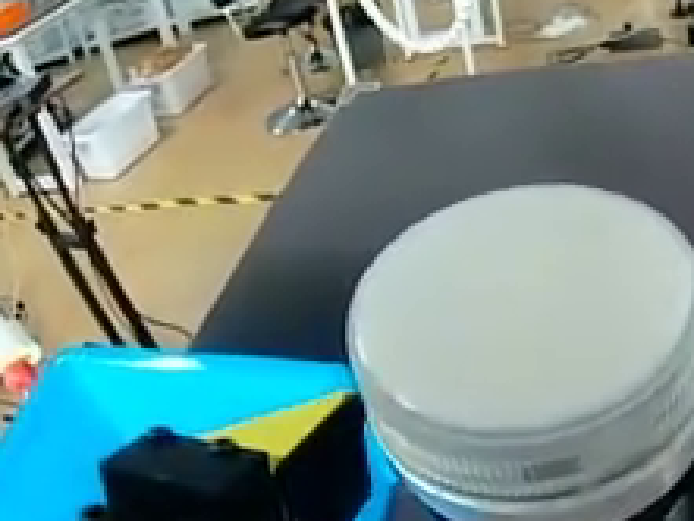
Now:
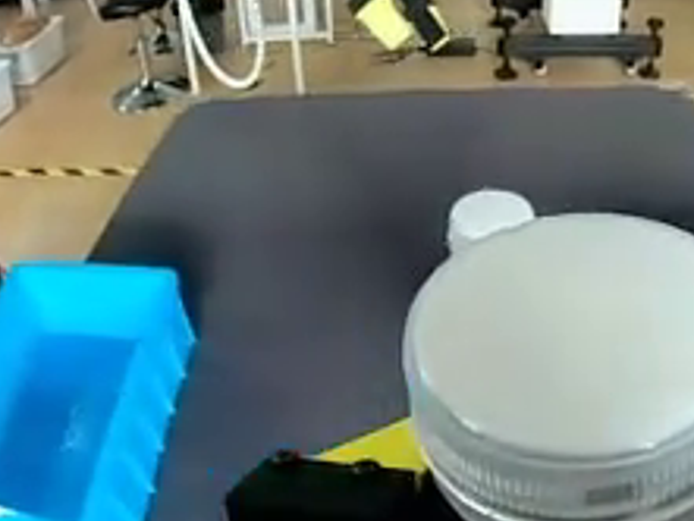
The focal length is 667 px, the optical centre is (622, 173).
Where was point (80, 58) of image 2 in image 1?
[228, 84]
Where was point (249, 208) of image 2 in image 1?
hidden
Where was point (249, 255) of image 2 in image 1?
hidden
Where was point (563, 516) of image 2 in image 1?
on the gripper
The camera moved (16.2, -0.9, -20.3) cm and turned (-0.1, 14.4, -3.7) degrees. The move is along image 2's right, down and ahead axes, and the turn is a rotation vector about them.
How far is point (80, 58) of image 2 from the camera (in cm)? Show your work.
In image 1: (228, 84)
Lens distortion: too large to triangulate
Estimated depth ≈ 238.4 cm
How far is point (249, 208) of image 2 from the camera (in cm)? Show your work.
In image 1: hidden, so can't triangulate
Estimated depth ≈ 57.6 cm
